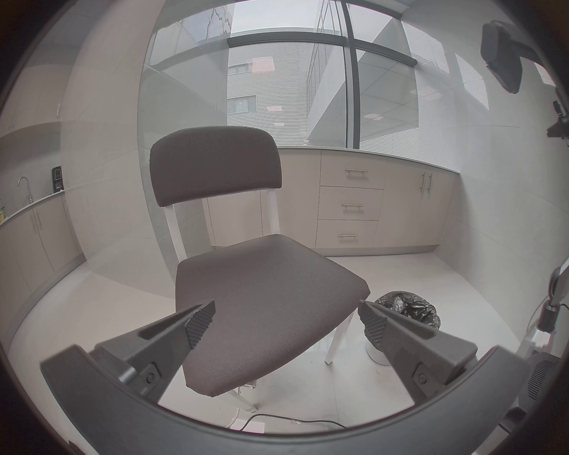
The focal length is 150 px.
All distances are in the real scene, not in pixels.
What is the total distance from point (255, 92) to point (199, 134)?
4.361 feet

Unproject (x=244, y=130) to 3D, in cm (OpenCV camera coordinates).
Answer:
(-11.8, -29.1, 40.7)

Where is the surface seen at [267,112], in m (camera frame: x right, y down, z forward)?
(-0.156, -1.094, 1.245)

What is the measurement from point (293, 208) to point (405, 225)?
0.90 metres

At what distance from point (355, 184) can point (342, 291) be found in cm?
82.6

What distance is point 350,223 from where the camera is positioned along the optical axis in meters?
1.02

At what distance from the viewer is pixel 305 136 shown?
4.380 feet

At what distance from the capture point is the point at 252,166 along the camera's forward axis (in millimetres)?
444

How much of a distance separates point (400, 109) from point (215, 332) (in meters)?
2.00

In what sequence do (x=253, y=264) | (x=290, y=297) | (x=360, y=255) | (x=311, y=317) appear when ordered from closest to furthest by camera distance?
1. (x=311, y=317)
2. (x=290, y=297)
3. (x=253, y=264)
4. (x=360, y=255)

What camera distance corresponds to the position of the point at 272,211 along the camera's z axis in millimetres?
559

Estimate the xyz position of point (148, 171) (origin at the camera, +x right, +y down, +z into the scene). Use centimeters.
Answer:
(-58.0, -24.2, 50.1)

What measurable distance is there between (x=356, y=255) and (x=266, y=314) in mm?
1144

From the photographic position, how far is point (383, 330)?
6.3 cm

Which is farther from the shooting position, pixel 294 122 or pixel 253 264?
pixel 294 122

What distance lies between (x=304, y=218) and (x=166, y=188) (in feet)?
2.68

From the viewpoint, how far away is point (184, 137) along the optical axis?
1.049 feet

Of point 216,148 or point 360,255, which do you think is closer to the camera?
point 216,148

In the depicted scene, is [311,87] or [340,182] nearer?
[340,182]

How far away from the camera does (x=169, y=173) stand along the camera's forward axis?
1.051 feet

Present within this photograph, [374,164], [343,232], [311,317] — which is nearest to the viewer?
[311,317]

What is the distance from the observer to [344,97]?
114.4cm

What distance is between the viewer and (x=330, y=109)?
1.21 m
